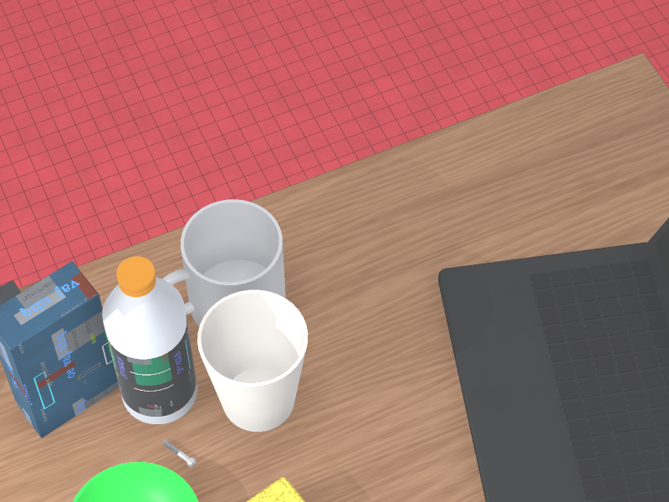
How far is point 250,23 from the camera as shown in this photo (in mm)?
2686

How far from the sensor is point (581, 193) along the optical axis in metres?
1.565

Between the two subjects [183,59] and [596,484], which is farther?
[183,59]

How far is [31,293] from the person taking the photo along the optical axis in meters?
1.320

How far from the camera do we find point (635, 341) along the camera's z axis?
4.802 ft

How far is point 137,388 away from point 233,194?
1.140 m

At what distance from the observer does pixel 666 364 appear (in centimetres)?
145.1

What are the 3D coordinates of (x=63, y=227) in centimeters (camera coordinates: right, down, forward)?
(-41.0, -3.6, 247.4)

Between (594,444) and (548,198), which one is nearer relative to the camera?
(594,444)

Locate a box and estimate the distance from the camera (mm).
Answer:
(56, 349), 1338 mm

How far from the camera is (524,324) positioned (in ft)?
4.839

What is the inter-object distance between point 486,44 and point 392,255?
47.10 inches

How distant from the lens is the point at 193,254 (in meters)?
1.469

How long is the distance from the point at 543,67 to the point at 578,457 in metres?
1.324

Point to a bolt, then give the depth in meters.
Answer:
[180, 453], 1.414 meters

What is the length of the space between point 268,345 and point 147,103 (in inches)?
48.48

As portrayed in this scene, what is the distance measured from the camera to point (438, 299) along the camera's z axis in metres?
1.503

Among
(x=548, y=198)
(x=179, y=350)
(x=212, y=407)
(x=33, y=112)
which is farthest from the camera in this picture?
(x=33, y=112)

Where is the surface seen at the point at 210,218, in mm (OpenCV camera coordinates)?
(-110, -29, 1453)
